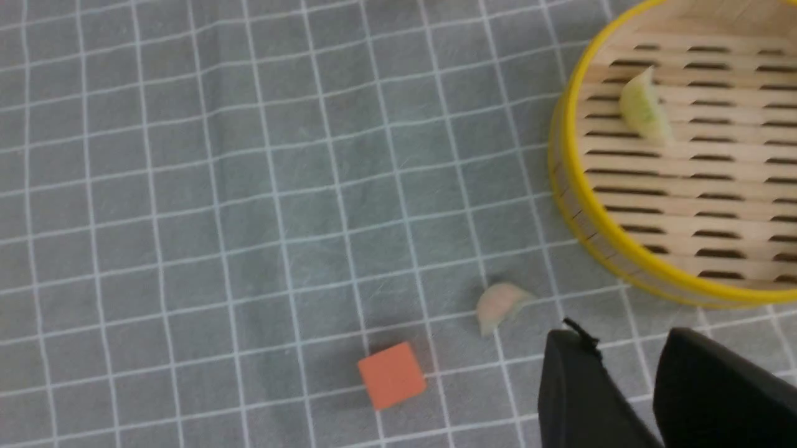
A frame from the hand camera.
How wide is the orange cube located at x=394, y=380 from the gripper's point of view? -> 3.8 centimetres
